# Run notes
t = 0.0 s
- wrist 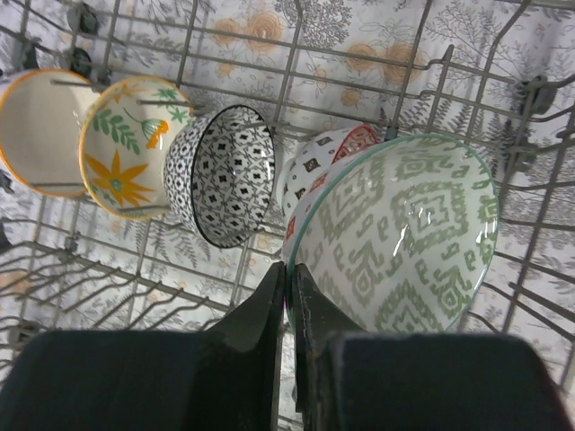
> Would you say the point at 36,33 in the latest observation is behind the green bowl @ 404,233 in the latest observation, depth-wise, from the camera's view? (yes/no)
yes
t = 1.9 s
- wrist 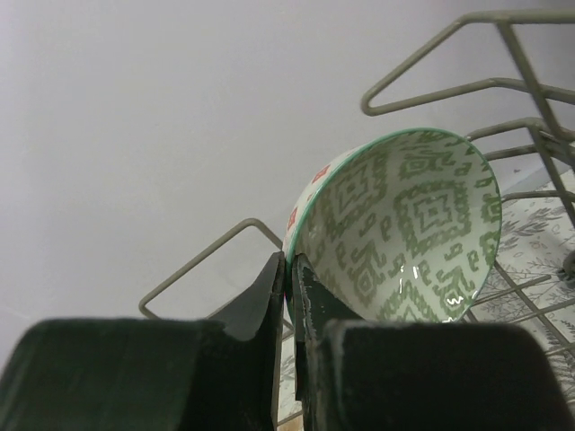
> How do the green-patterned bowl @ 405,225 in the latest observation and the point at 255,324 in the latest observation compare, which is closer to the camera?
the point at 255,324 in the latest observation
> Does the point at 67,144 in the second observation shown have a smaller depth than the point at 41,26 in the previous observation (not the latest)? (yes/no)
yes
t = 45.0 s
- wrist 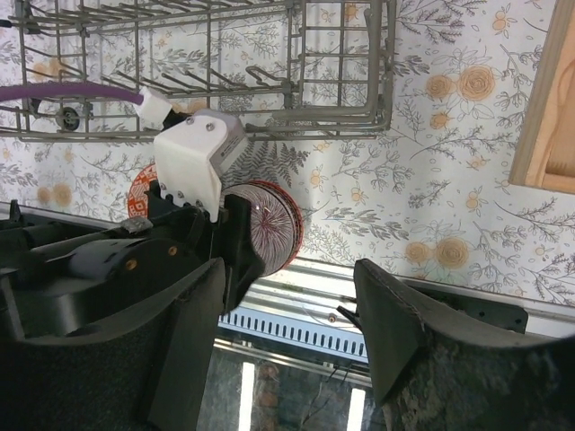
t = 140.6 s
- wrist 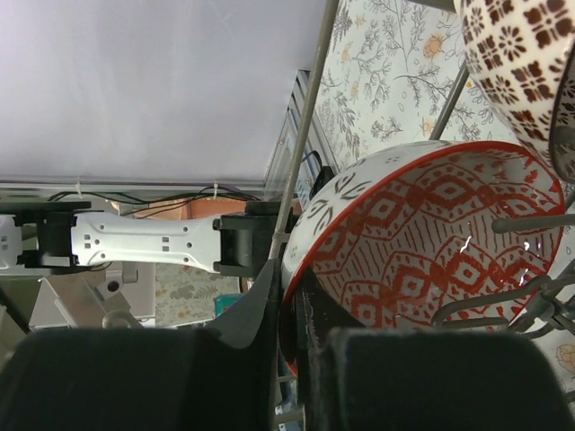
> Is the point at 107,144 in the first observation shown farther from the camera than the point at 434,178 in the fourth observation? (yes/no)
yes
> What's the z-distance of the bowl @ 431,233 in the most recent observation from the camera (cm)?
approximately 17.5 cm
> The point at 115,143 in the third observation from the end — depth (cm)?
approximately 35.3 cm
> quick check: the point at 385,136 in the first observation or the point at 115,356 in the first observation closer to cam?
the point at 115,356 in the first observation
